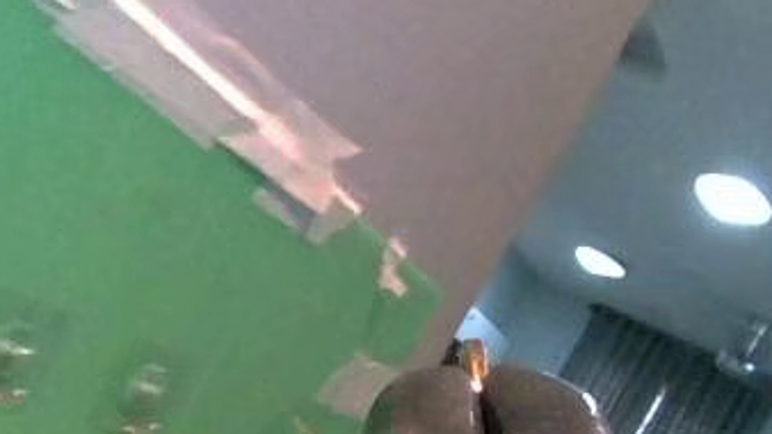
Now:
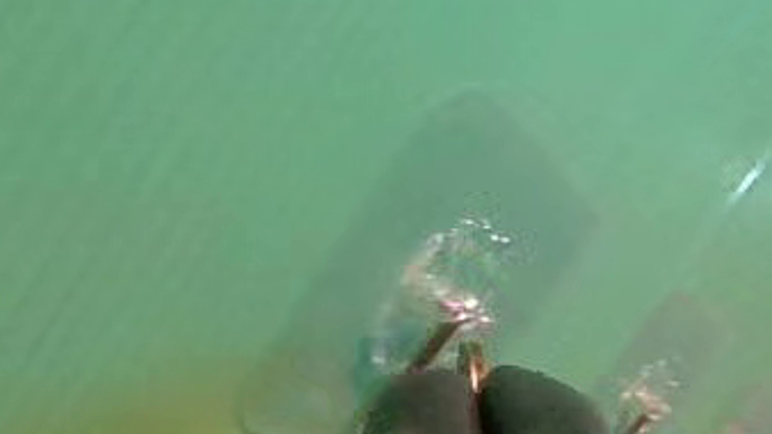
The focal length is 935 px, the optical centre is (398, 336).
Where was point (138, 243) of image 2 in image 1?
out of view
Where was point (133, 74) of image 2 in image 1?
out of view
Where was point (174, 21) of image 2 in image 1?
out of view
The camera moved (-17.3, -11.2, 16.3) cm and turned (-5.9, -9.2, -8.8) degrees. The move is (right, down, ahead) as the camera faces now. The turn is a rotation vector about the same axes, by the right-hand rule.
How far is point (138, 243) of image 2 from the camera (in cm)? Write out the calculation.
In image 1: out of view, so can't triangulate
Estimated depth ≈ 10.5 cm
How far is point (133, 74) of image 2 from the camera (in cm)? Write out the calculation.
In image 1: out of view, so can't triangulate
Estimated depth ≈ 9.5 cm
